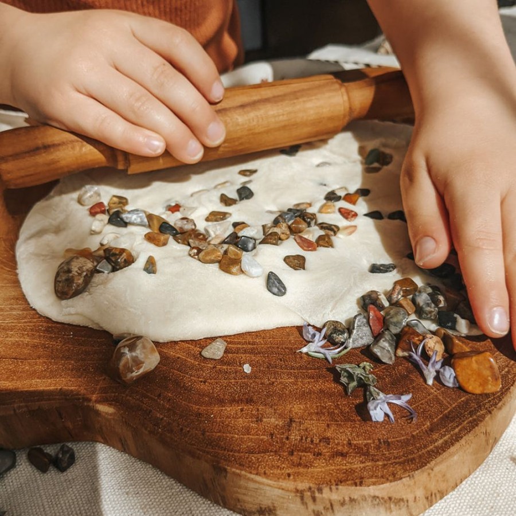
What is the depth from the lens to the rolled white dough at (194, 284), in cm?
33.0
